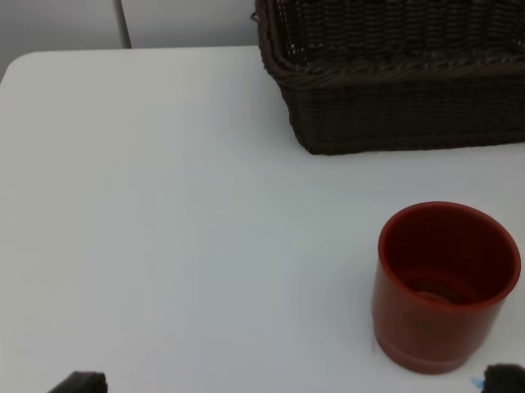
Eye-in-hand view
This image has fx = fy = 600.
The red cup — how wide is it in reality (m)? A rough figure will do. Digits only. 0.08
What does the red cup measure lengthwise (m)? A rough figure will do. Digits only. 0.12
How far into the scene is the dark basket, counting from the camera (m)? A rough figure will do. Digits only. 0.48
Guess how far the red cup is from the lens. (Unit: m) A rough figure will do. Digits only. 0.44
